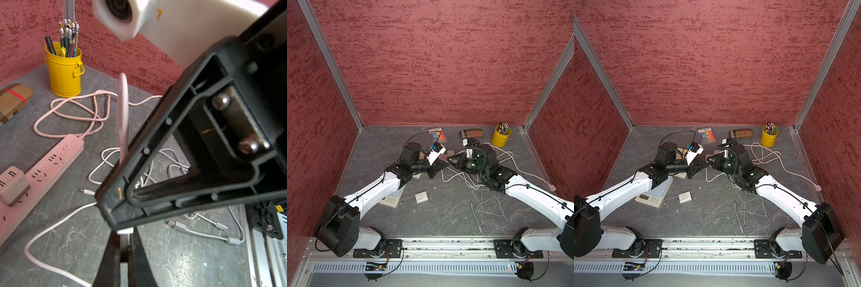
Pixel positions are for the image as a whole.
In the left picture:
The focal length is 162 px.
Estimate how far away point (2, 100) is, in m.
0.387
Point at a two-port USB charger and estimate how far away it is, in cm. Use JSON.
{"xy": [10, 184], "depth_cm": 23.4}
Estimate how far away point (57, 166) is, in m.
0.319
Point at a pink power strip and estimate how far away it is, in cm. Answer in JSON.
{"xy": [44, 171], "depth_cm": 30.7}
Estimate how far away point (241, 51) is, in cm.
6.8
